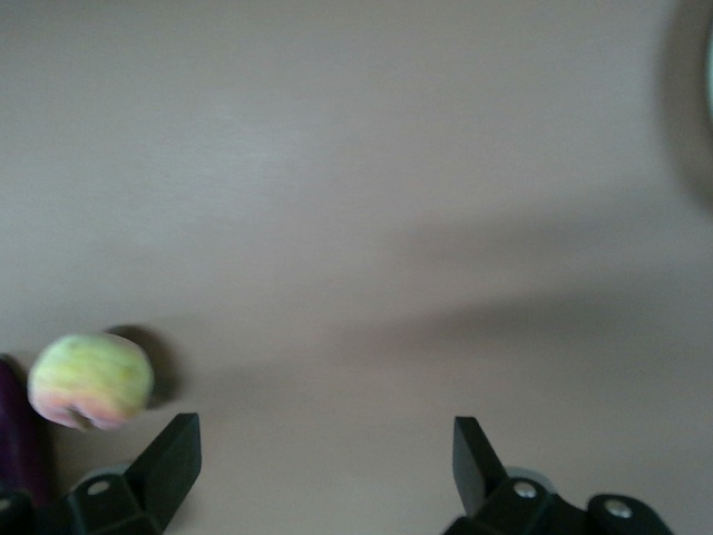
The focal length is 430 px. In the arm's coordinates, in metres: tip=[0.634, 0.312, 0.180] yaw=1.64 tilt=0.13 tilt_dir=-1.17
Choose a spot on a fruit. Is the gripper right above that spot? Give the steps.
Fruit: pixel (90, 381)
Spot straight below the gripper: (372, 309)
Offset right in the picture ~ -0.202 m
Offset up in the picture ~ -0.044 m
Picture right, in the arm's axes = (cos(yaw), sin(yaw)) = (cos(1.64), sin(1.64)) = (-0.069, 0.998)
Picture up, in the arm's axes = (-sin(yaw), cos(yaw)) = (-0.998, -0.069)
Move = offset right * picture right + offset up * picture up = -0.202 * (-0.069, 0.998) + (-0.044) * (-0.998, -0.069) = (0.058, -0.199) m
New position = tip + move = (0.634, 0.312) + (0.058, -0.199) = (0.692, 0.113) m
Distance to move = sqrt(0.058**2 + (-0.199)**2) = 0.207 m
Lined up (within 0.02 m)? 0.207 >= 0.02, so no
